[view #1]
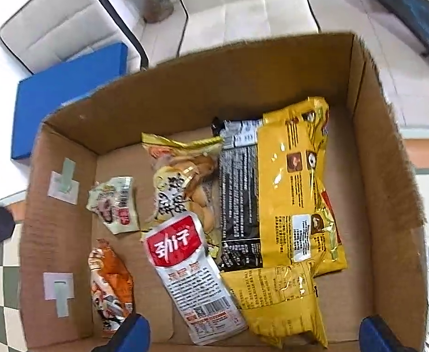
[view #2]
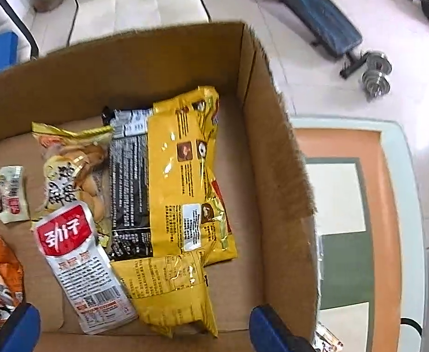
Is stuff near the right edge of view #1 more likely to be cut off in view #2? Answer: no
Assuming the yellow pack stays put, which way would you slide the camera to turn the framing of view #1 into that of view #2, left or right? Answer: right
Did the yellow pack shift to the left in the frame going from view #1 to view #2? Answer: yes
